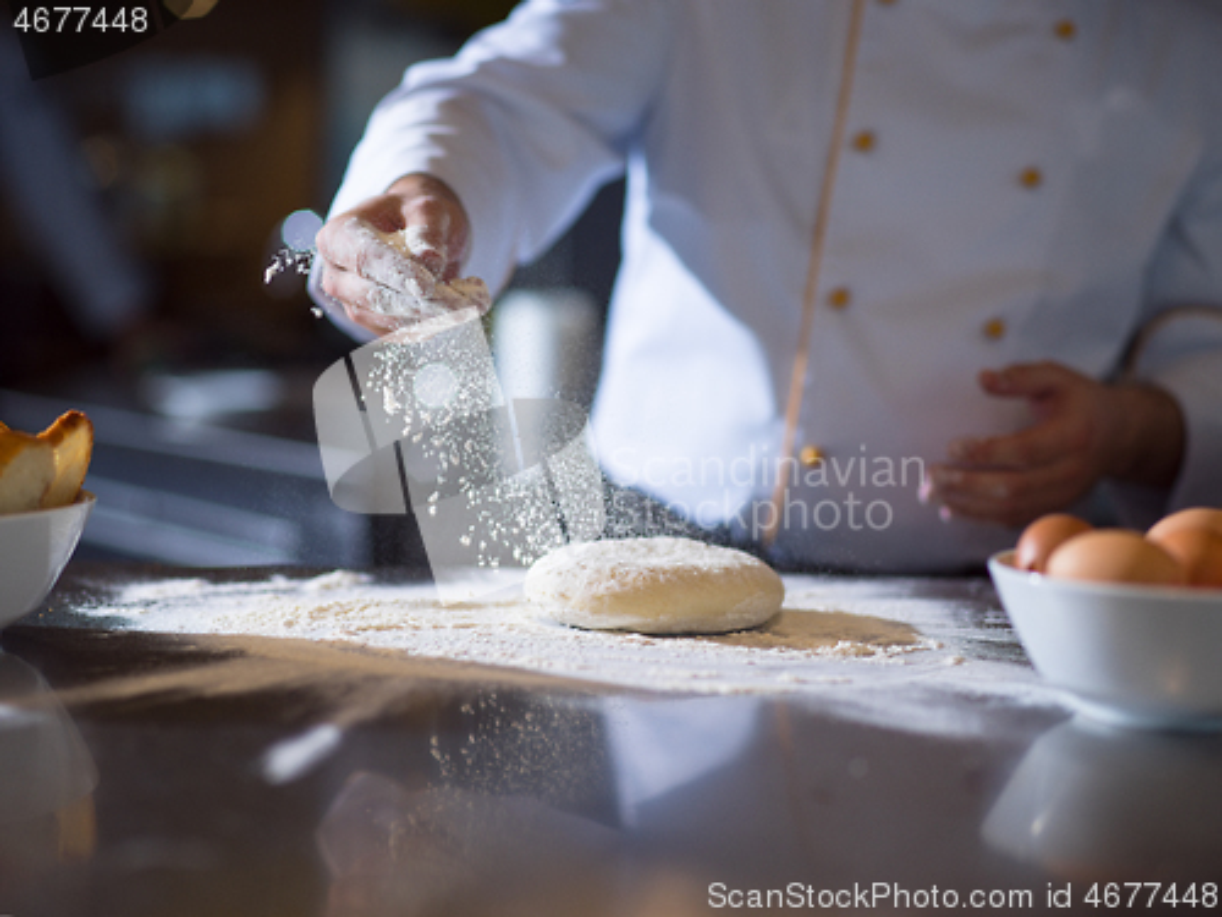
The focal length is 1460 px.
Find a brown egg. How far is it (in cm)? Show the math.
Position in the image: (1115, 558)
Edges: (1054, 553), (1181, 568)
Apparent size = sqrt((1181 - 1054)**2 + (568 - 553)**2) = 128 px
Physical size ~ 5.9 cm
Depth = focal length * physical size / apparent size = 1460 * 5.9 / 128 = 67.3 cm
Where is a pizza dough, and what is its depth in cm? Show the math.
Position in the image: (653, 588)
Edges: (526, 583), (783, 592)
Apparent size = sqrt((783 - 526)**2 + (592 - 583)**2) = 257 px
Physical size ~ 15.0 cm
Depth = focal length * physical size / apparent size = 1460 * 15.0 / 257 = 85.2 cm
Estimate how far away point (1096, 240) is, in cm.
120.0
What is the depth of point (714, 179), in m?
1.207
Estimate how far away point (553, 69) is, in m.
1.201
